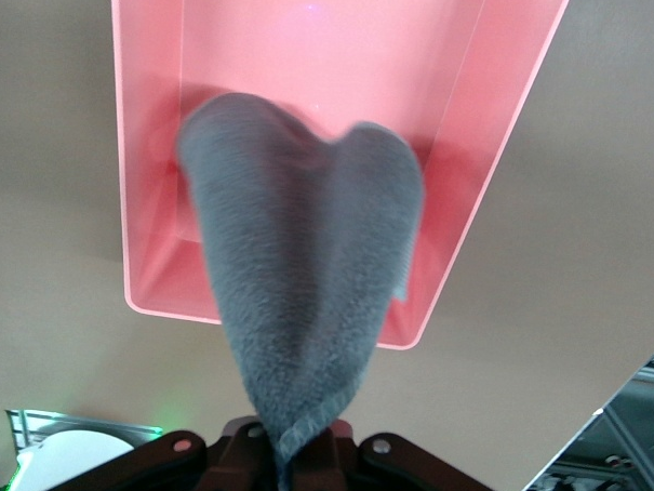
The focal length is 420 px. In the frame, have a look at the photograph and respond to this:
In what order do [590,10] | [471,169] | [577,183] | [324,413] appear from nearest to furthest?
[324,413]
[471,169]
[590,10]
[577,183]

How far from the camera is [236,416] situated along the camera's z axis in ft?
1.836

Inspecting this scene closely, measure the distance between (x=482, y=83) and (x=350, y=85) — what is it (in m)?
0.103

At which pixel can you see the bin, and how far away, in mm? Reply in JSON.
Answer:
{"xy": [148, 150], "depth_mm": 302}

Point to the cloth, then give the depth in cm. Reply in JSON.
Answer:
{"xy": [301, 280], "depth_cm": 14.4}

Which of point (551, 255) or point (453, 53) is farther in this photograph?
point (551, 255)

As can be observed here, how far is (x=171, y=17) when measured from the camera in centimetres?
29.4

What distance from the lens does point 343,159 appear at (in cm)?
20.7

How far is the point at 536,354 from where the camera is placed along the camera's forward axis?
516 millimetres

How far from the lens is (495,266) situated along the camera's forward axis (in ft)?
1.459

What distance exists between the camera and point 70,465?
521 mm

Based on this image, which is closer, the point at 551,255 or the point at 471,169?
the point at 471,169

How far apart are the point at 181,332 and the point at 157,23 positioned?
12.89 inches

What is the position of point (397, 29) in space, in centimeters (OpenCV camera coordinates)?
(5.5, -16.8, 32.4)

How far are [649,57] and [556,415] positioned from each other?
1.517 feet

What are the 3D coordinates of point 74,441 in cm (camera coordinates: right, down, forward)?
(-33.3, 25.8, 54.2)

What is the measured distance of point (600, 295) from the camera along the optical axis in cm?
47.1

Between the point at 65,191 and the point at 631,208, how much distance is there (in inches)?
21.58

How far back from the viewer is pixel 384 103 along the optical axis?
354 mm
